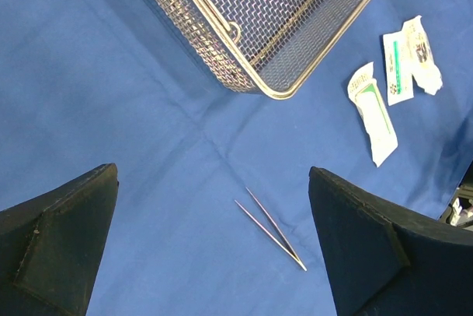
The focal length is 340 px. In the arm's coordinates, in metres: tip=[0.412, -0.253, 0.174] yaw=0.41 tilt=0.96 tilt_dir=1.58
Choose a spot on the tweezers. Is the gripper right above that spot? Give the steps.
Tweezers: at (286, 247)
Going straight down, the gripper lands at: (127, 150)
Offset right in the image ≈ 0.178 m
Offset up in the image ≈ -0.115 m
Image right, in the arm's axes = (cos(yaw), sin(yaw)) = (cos(0.41), sin(0.41)) = (0.917, 0.399)
Image up, in the arm's axes = (-sin(yaw), cos(yaw)) = (-0.399, 0.917)
Move = offset right · image right + offset up · image up = 0.178 · (0.917, 0.399) + (-0.115) · (-0.399, 0.917) = (0.209, -0.034) m
Goal = tip + move = (0.412, -0.253) + (0.209, -0.034) = (0.621, -0.287) m
Distance to move = √(0.209² + (-0.034)²) = 0.212 m
Lined up (within 0.02 m)? 0.212 ≥ 0.02, so no
